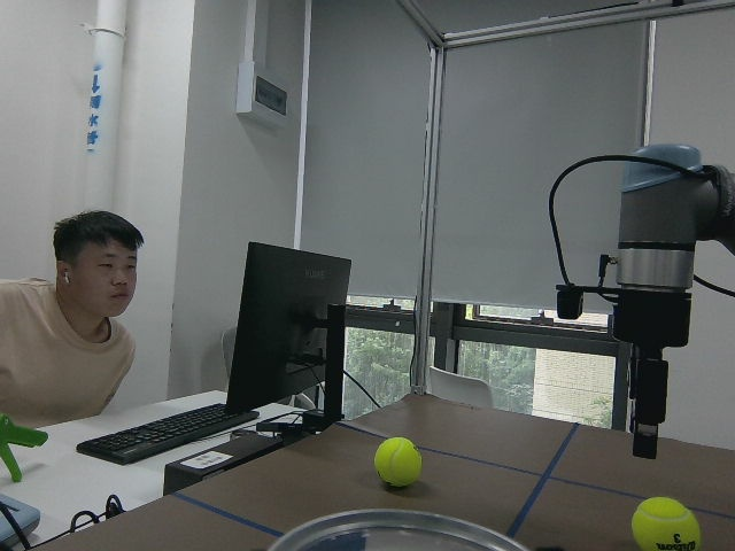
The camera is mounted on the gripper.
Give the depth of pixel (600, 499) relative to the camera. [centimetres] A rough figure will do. Approx. 76 cm.
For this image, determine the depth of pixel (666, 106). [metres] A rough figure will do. Approx. 2.18 m.
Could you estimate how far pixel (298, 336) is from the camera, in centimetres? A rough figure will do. Approx. 115 cm.
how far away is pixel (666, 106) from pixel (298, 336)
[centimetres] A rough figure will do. Approx. 190 cm.
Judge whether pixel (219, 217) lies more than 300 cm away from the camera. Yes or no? No.
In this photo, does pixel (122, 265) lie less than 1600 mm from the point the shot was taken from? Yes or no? Yes.
